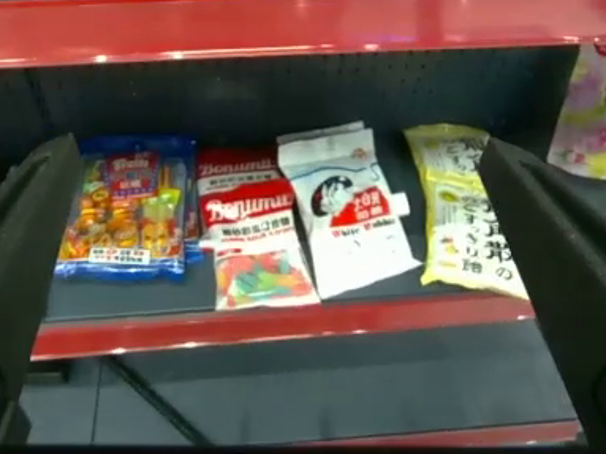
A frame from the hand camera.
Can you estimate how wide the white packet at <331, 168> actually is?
12.3 cm
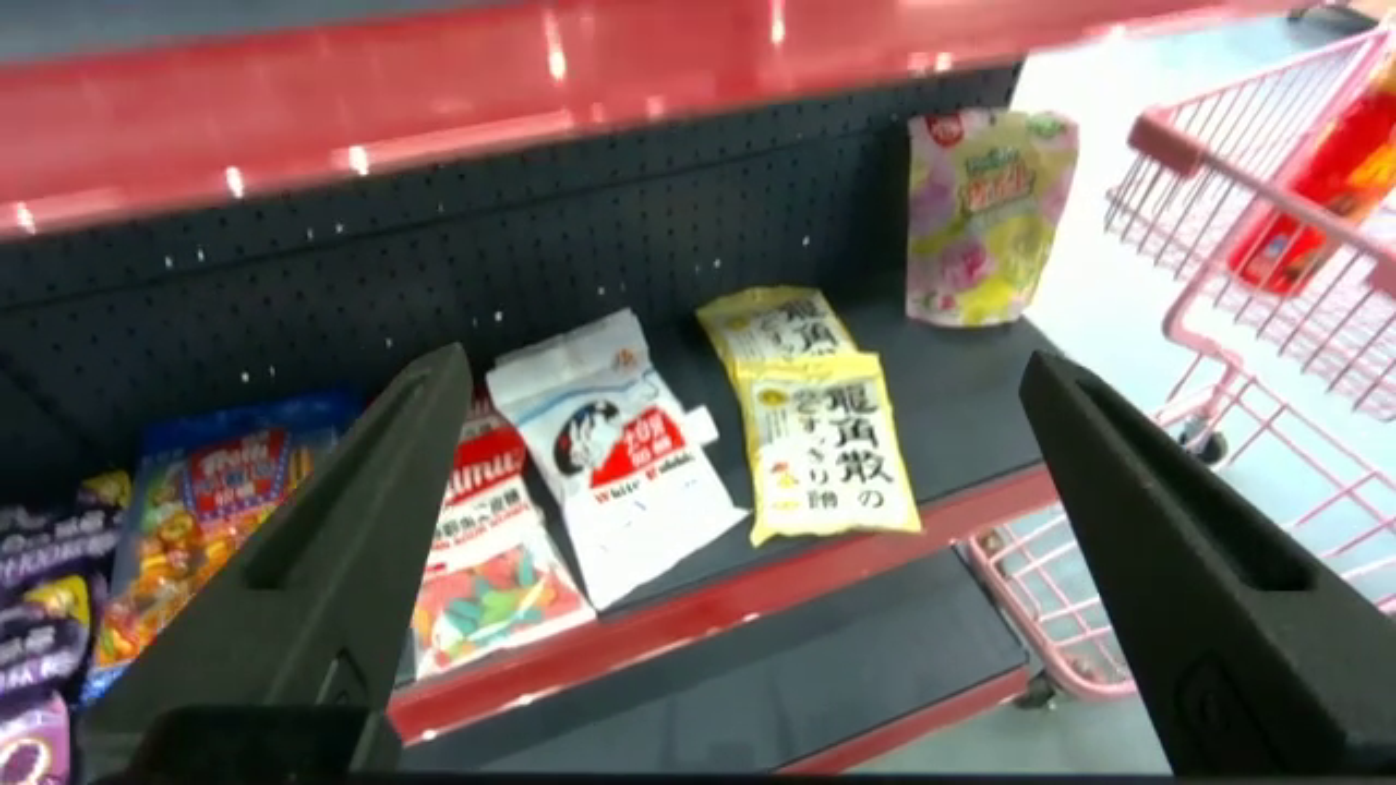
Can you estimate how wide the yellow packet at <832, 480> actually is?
12.7 cm
